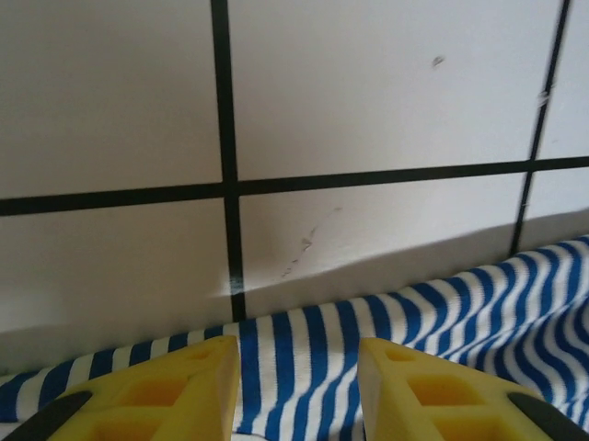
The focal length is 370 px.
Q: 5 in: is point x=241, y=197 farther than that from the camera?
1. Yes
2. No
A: 2
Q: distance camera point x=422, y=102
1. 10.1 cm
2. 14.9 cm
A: 1
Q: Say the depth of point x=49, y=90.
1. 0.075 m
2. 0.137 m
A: 1
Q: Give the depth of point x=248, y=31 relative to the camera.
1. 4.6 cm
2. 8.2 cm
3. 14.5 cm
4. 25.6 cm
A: 2
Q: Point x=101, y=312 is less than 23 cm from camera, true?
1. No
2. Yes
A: 2
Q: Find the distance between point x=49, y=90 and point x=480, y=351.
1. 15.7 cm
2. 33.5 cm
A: 1
